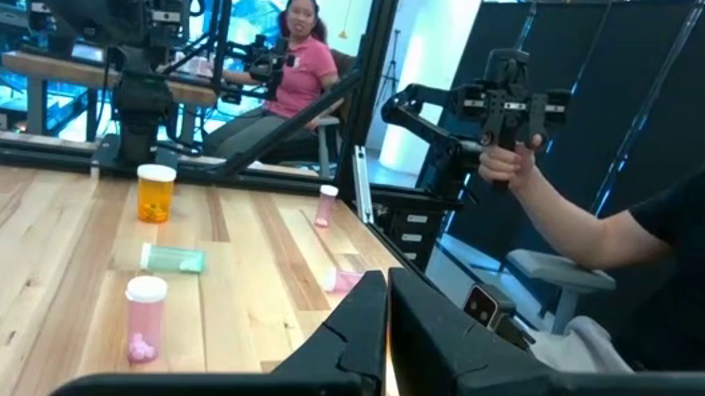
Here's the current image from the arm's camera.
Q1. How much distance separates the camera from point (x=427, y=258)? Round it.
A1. Roughly 3 ft.

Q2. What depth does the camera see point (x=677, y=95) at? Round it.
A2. Roughly 7 ft.

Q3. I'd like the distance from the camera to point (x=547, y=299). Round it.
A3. Roughly 9 ft.

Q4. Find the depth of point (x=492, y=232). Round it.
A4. Roughly 10 ft.

